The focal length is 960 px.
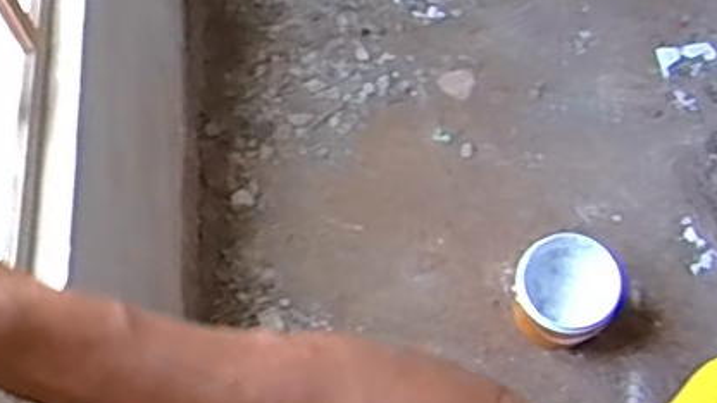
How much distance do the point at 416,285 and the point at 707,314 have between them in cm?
47.9

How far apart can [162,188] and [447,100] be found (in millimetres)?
575

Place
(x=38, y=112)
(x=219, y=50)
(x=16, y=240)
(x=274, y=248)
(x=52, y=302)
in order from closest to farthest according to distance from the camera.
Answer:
(x=52, y=302) → (x=16, y=240) → (x=38, y=112) → (x=274, y=248) → (x=219, y=50)

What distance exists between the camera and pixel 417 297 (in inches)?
63.29

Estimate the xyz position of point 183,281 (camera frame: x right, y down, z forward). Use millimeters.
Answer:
(-282, 129, 1555)

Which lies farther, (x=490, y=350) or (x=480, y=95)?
(x=480, y=95)

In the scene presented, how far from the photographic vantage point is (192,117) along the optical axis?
1778 mm

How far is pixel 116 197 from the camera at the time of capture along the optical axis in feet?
4.23

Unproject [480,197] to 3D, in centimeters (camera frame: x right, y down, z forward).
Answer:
(21.7, -0.8, 170.9)

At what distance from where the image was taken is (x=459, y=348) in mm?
1555

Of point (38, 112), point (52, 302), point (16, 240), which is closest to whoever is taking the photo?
point (52, 302)

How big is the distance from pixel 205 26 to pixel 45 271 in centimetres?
96.4

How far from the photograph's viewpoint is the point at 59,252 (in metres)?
1.03

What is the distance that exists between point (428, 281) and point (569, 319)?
266mm

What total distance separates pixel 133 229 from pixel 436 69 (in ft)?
2.50

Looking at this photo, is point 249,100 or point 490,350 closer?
point 490,350

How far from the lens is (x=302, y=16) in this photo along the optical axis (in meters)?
1.93

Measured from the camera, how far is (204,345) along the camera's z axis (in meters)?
0.41

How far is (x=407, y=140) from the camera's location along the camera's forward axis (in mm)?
1787

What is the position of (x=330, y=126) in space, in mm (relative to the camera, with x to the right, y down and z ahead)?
(-53, -141, 1801)

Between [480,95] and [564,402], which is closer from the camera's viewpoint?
[564,402]

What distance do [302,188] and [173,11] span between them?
1.333ft

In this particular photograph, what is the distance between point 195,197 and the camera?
67.98 inches
